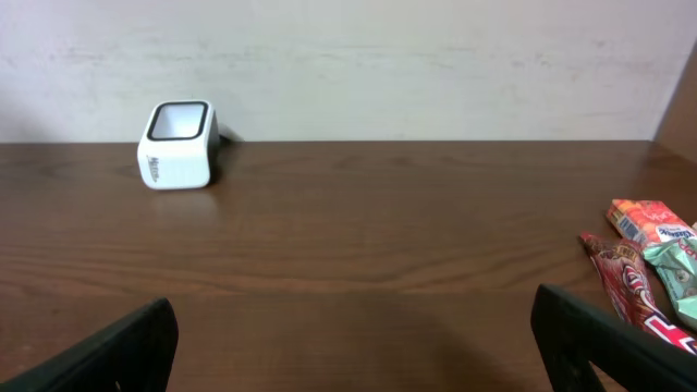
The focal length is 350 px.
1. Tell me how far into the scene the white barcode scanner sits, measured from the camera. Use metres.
0.457 metres.
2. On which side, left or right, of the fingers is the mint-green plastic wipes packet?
Right.
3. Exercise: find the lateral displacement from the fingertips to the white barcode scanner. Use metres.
0.217 metres left.
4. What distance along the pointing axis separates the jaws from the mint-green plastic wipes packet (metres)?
0.201 metres.
